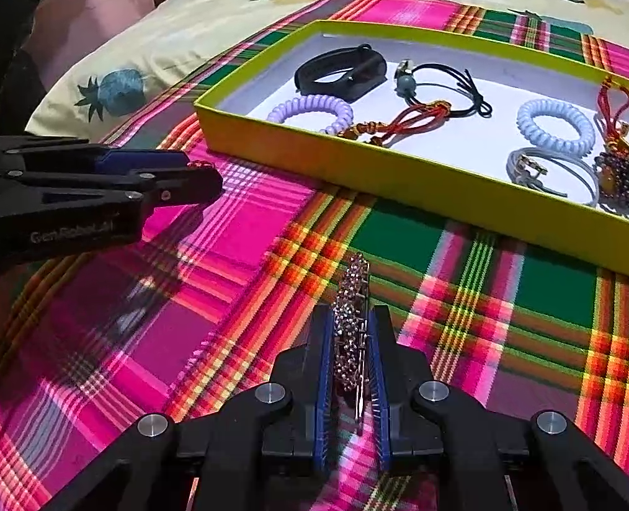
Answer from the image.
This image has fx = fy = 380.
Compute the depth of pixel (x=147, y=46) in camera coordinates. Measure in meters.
Roughly 0.570 meters.

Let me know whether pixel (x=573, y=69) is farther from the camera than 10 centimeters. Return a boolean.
true

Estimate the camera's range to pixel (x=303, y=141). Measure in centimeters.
Roughly 17.6 centimeters from the viewpoint.

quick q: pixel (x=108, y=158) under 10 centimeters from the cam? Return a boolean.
false

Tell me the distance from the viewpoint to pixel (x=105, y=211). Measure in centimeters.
11.7 centimeters or so.

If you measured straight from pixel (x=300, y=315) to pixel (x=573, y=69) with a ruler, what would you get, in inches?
My estimate is 9.4 inches.

